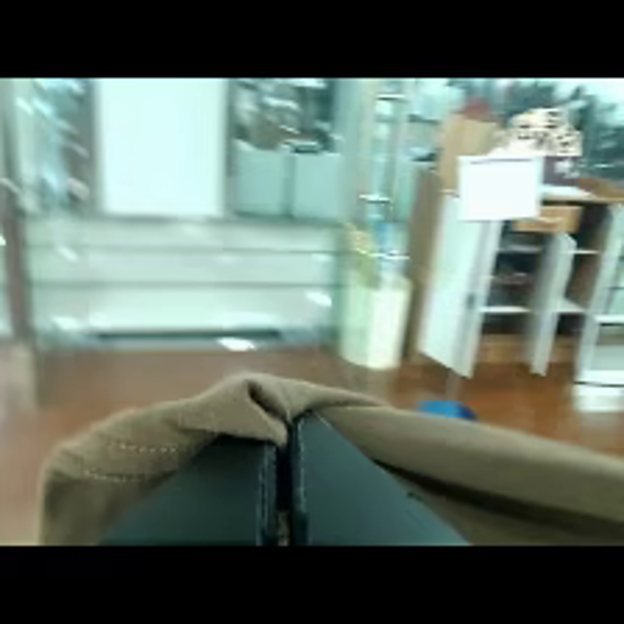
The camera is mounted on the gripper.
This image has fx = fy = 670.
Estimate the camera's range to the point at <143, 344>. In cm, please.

283.4 centimeters

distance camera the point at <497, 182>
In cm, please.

202.8 centimeters

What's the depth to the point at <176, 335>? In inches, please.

112.7 inches

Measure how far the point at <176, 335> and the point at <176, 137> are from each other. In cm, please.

81.9 centimeters

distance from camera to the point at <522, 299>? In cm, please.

288.3 centimeters

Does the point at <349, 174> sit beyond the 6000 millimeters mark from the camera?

no

